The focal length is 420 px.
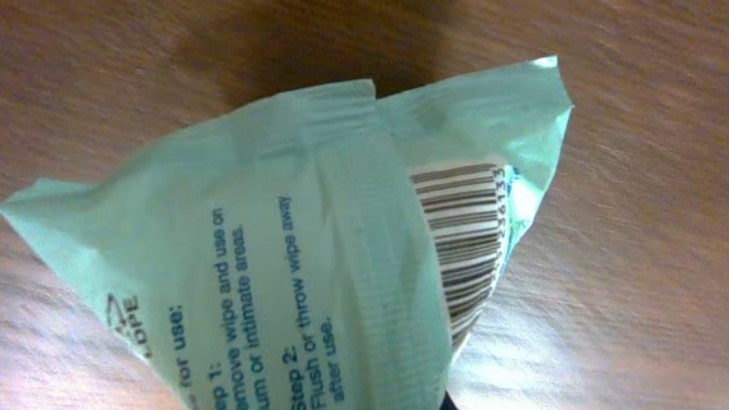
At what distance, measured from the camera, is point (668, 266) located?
10.6 centimetres

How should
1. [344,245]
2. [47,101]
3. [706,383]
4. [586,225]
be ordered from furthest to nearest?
[706,383] > [586,225] > [47,101] > [344,245]

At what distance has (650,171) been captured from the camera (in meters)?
0.10

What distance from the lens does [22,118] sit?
0.08 metres

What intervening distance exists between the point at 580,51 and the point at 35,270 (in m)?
0.13

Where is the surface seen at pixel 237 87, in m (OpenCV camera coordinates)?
(-0.025, -0.023, 0.080)

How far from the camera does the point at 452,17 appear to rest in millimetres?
78

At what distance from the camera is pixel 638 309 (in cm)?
11.1

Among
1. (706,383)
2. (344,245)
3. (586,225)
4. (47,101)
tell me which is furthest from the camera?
(706,383)

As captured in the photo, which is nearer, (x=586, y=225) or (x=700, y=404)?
(x=586, y=225)

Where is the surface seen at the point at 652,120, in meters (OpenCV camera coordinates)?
(0.062, -0.018, 0.090)

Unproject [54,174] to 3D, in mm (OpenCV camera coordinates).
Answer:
(-64, -6, 84)

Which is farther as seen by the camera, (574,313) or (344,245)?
(574,313)

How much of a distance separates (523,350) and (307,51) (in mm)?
94

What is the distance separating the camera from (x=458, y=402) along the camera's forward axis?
0.392ft

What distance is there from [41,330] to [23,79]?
6.1 centimetres

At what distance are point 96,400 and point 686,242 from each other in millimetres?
158

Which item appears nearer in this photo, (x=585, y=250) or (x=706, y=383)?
(x=585, y=250)

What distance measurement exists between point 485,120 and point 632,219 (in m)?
0.06

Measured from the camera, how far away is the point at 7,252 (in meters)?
0.09

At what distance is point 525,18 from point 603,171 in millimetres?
39

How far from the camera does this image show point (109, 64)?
0.251ft

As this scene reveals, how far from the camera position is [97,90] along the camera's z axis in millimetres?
78
